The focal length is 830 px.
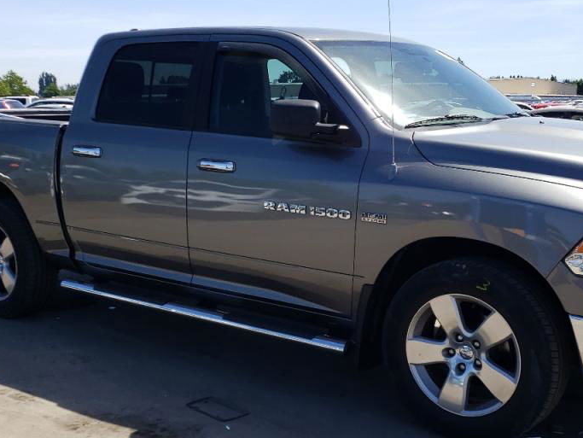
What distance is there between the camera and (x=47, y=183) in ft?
18.9

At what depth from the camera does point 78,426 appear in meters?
4.36

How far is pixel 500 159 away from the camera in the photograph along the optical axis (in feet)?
12.9

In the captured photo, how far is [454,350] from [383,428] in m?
0.63

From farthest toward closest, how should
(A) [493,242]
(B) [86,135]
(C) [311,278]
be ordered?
(B) [86,135] > (C) [311,278] > (A) [493,242]

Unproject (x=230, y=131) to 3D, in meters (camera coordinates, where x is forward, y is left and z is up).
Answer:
(4.90, 0.35, 0.50)

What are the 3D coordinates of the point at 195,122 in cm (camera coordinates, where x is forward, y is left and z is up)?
(507, 57, 57)

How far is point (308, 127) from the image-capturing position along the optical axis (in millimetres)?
4283

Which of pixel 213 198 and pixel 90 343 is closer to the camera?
pixel 213 198

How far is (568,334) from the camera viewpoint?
146 inches

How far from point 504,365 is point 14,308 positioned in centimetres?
386

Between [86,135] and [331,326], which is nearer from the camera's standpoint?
[331,326]

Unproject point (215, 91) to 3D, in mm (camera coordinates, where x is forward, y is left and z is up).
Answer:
(5043, 448, 752)

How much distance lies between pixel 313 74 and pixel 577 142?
1.44 metres

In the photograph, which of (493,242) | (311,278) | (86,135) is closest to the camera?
(493,242)

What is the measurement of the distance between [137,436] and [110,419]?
1.01ft

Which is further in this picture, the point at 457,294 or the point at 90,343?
the point at 90,343

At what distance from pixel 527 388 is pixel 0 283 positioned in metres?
4.21

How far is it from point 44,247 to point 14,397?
4.87 feet

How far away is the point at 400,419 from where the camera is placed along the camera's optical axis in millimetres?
4380

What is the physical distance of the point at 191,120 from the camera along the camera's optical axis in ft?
16.7

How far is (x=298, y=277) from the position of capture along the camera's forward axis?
4.55 meters

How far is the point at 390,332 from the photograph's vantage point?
4.17m
